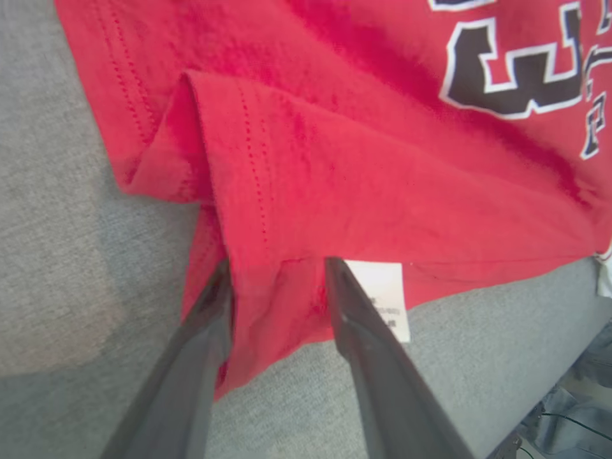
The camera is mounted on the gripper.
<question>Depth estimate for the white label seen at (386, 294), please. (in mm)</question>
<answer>approx. 129 mm</answer>
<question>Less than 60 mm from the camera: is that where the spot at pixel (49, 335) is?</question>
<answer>no</answer>
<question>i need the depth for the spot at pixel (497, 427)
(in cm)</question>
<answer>approx. 20.8 cm</answer>
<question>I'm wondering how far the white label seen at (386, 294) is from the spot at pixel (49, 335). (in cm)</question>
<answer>approx. 11.8 cm</answer>
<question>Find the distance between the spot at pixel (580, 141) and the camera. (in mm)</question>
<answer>approx. 158 mm</answer>
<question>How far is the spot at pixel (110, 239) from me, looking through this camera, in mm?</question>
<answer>approx. 100 mm</answer>
